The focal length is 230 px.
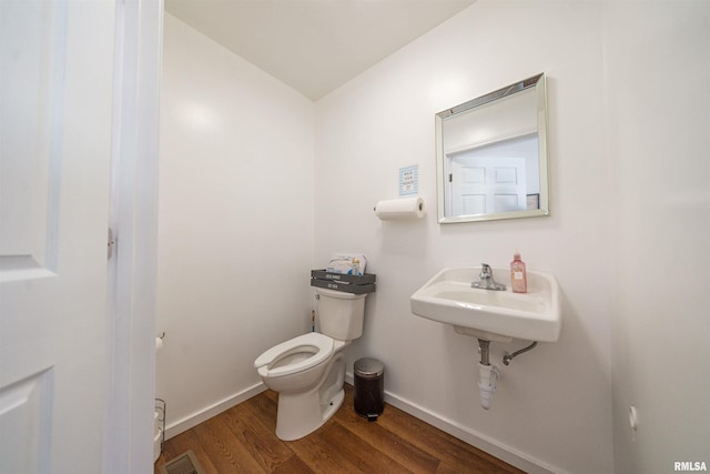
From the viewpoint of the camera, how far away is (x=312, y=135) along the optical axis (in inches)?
79.7

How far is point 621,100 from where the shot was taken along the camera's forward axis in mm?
783

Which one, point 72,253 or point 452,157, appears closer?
point 72,253

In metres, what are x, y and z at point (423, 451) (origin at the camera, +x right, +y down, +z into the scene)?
(0.34, 1.07, 1.15)

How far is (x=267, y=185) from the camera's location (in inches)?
67.1

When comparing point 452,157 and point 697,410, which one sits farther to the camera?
point 452,157

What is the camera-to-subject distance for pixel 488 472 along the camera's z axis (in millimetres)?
1043

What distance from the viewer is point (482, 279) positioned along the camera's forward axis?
1121 mm

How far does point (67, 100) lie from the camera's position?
0.39 meters

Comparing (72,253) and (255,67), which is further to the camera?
(255,67)

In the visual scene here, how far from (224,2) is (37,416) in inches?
68.8

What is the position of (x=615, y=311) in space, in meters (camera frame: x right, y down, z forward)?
(0.98, 0.28, 0.87)

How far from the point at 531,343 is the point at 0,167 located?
1.56m

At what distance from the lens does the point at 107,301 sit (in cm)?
49

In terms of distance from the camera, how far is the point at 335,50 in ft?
5.00

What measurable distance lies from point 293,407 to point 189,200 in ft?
4.26

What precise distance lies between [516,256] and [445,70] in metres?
1.10

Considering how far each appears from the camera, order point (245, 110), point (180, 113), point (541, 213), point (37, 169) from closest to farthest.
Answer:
point (37, 169)
point (541, 213)
point (180, 113)
point (245, 110)

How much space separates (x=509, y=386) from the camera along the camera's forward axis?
1.10 metres

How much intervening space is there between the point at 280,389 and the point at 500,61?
2.01 metres

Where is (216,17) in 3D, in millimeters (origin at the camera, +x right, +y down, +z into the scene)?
(-776, -1234, 1294)

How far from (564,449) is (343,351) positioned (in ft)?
3.94

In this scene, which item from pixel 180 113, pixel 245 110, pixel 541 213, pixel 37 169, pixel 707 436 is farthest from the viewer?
pixel 245 110
